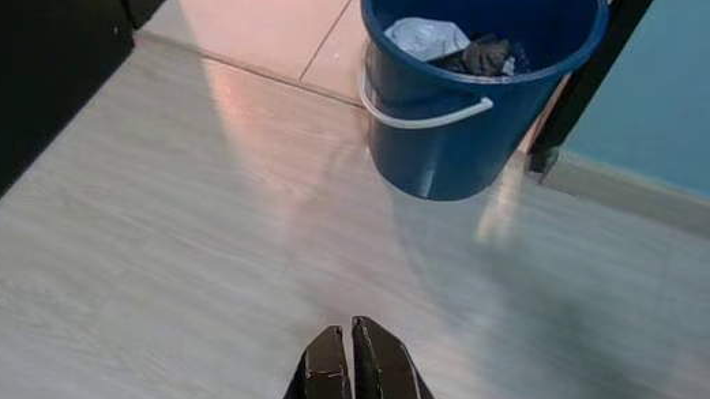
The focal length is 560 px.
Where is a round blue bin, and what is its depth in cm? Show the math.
Position in the image: (447, 128)
Endpoints: (364, 72), (568, 72)
Size in the image = 568 − 364 = 204 px
Physical size ≈ 25.2 cm
Distance from the camera = focal length × physical size ÷ size in the image = 560 × 25.2 ÷ 204 = 69.2 cm
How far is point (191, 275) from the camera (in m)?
0.84
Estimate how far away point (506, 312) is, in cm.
80.2
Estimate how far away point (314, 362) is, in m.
0.09
